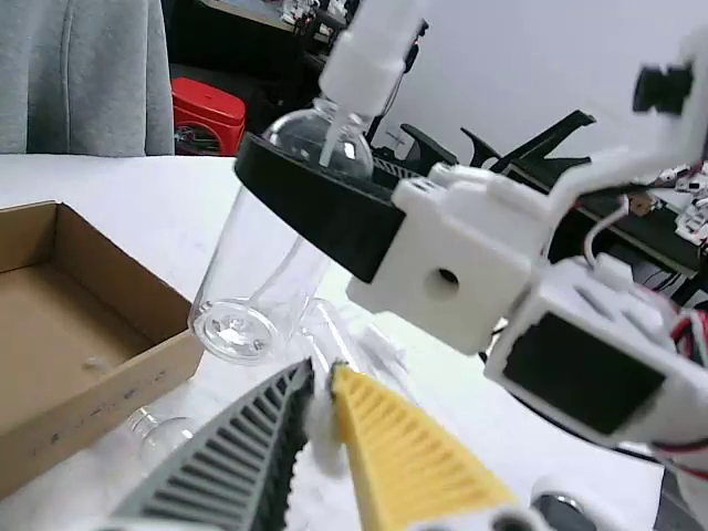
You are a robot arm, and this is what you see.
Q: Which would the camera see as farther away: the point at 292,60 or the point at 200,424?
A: point at 292,60
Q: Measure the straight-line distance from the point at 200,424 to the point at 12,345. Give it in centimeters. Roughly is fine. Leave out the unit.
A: 13
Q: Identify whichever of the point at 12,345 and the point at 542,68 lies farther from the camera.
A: point at 542,68
